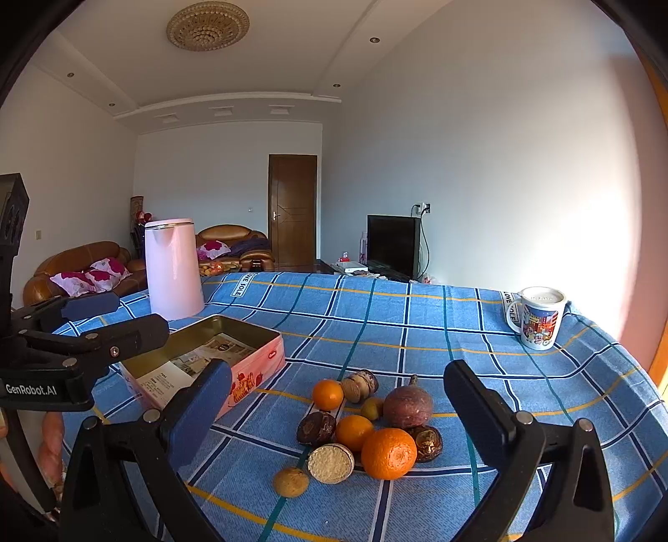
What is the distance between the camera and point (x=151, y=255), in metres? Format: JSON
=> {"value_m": 0.442}
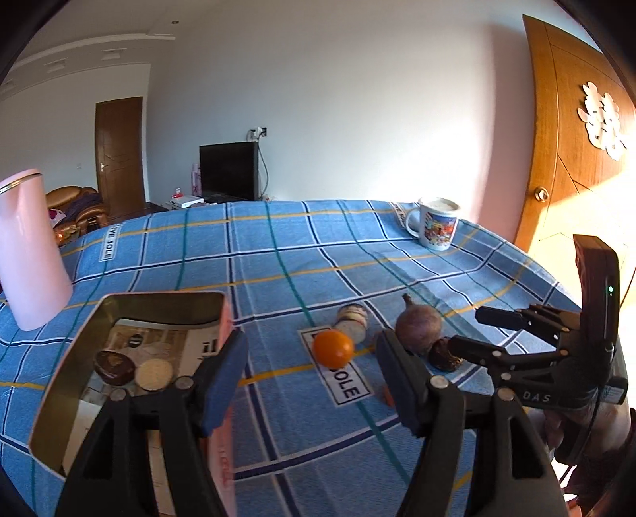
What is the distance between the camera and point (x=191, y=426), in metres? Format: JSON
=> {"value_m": 0.056}
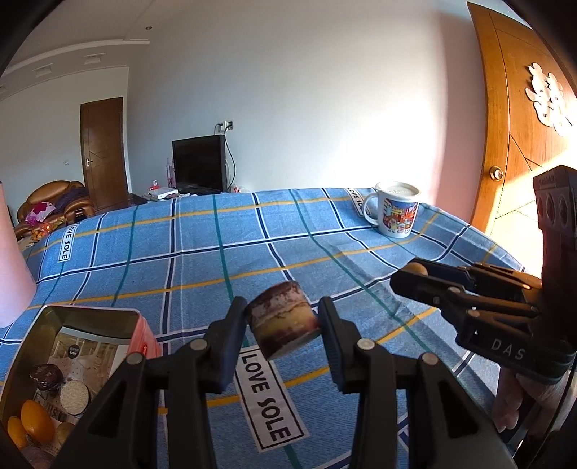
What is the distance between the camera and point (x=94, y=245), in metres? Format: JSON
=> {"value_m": 0.283}
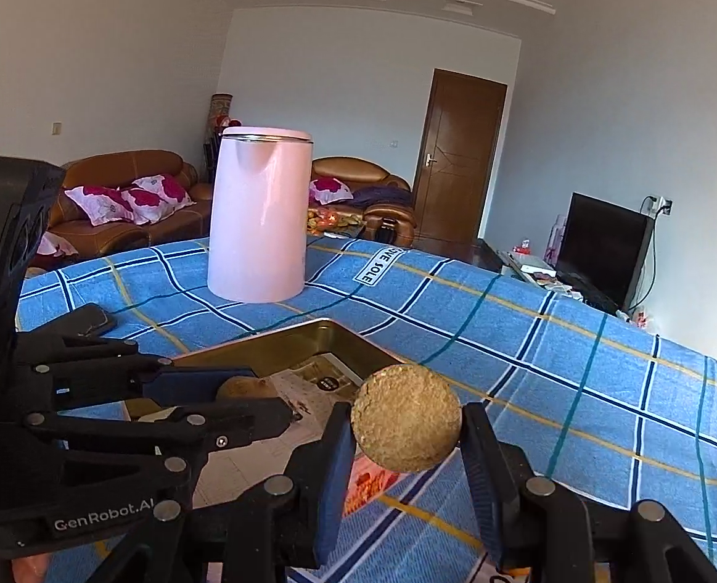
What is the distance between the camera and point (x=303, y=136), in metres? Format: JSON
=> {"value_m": 0.438}
